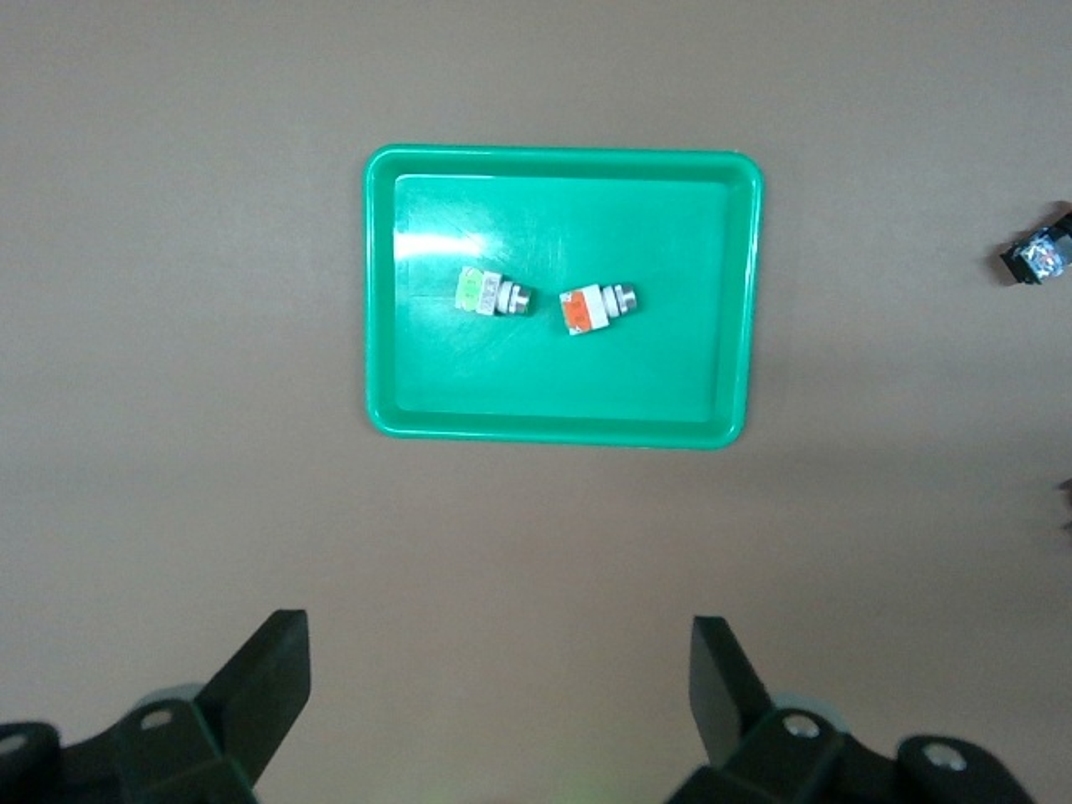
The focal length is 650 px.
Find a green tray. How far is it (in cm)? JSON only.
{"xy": [560, 218], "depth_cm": 57.5}
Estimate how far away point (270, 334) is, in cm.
60.1
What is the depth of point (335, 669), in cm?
66.0
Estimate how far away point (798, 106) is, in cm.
55.0
